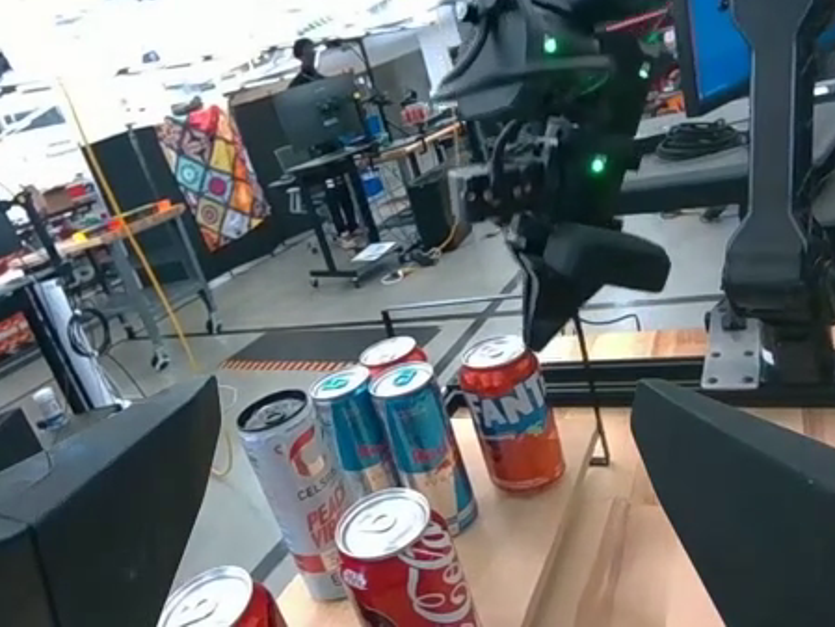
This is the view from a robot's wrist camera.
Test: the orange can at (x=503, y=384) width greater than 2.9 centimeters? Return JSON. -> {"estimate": true}
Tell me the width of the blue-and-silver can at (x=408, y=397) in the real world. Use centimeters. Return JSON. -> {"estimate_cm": 4.9}
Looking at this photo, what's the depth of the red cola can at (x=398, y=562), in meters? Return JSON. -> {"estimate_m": 0.304}
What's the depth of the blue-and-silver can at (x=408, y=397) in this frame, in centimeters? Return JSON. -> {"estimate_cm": 44.6}
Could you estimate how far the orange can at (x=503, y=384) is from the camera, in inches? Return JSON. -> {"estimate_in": 18.1}
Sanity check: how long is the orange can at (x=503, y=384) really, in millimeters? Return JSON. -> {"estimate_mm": 126}
